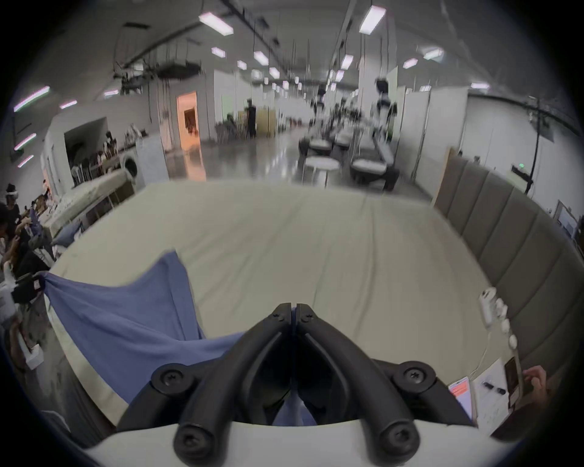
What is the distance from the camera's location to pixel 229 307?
33.5 centimetres

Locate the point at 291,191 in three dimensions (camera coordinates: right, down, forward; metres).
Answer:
(-0.003, -0.213, 0.846)

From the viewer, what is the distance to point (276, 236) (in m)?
0.54

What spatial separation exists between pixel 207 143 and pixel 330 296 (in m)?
7.86

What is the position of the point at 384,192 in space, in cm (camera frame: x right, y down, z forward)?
(132.6, -59.3, 220.5)

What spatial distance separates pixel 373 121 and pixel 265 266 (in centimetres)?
222.9

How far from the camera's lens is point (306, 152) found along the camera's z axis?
3447 mm

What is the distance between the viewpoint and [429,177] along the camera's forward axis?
6.994 ft

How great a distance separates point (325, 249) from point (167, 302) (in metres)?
0.44

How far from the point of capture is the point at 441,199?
2.396ft

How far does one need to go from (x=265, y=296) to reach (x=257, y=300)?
0.067ft

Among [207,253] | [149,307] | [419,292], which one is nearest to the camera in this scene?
[149,307]

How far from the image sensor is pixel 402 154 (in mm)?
2977

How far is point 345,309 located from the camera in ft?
1.12

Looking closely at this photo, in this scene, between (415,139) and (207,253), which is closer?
(207,253)

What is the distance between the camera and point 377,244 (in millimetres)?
524

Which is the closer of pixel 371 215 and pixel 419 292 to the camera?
pixel 419 292

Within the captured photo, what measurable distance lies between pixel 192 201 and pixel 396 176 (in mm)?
2419

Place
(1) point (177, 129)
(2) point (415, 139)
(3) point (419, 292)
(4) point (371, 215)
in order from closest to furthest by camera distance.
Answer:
1. (3) point (419, 292)
2. (4) point (371, 215)
3. (2) point (415, 139)
4. (1) point (177, 129)

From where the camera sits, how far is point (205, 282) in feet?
1.25

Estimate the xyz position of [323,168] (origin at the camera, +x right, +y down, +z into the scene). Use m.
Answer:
(0.253, -0.525, 1.324)

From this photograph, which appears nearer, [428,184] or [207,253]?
[207,253]

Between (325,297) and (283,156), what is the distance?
12.957 feet
